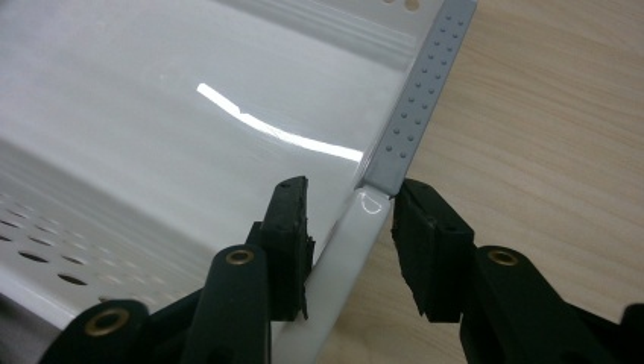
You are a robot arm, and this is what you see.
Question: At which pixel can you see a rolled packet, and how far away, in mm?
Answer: The camera can't see the rolled packet from here.

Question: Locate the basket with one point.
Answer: 152,114

